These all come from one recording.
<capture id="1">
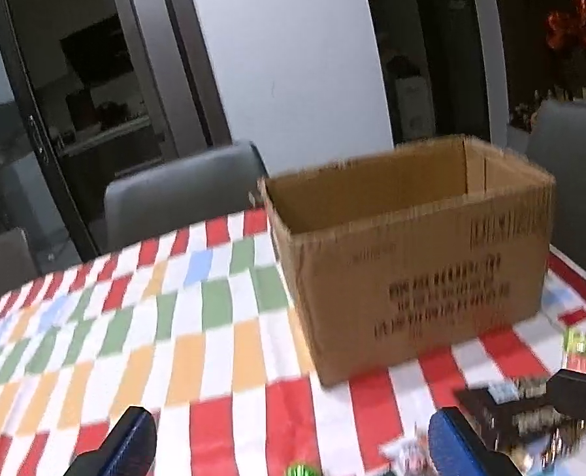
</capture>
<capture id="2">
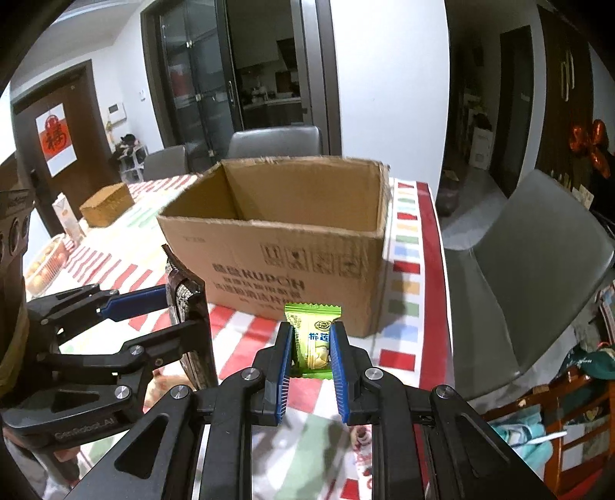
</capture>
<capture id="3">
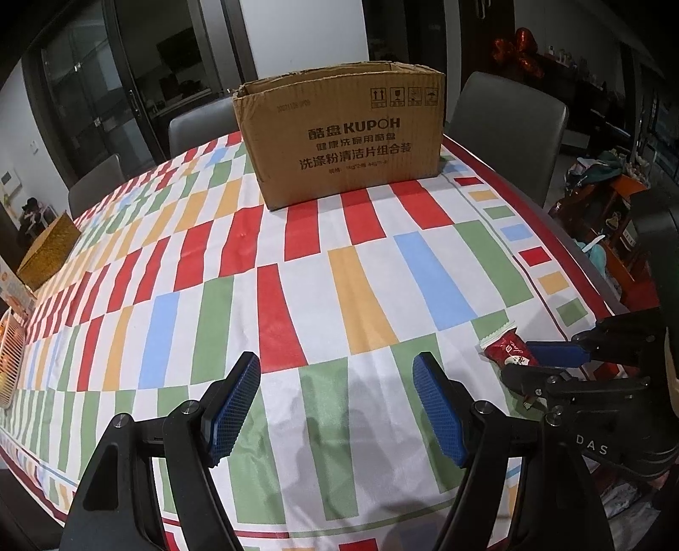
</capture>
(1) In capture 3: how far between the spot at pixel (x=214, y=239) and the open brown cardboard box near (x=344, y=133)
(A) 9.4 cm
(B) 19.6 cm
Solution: (B) 19.6 cm
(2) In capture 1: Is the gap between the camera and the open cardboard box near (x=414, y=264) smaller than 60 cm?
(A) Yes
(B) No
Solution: (A) Yes
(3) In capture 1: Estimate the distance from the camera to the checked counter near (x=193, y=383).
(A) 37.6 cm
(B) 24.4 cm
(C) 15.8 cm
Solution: (A) 37.6 cm
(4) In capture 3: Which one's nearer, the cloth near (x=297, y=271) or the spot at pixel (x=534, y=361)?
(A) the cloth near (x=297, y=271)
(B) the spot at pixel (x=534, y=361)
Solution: (B) the spot at pixel (x=534, y=361)
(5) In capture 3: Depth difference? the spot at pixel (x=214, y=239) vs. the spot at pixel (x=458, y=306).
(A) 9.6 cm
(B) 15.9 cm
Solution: (A) 9.6 cm
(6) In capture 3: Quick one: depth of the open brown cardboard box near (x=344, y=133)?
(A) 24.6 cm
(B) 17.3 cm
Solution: (A) 24.6 cm
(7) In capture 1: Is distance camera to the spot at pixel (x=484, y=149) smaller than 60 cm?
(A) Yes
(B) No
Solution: (A) Yes
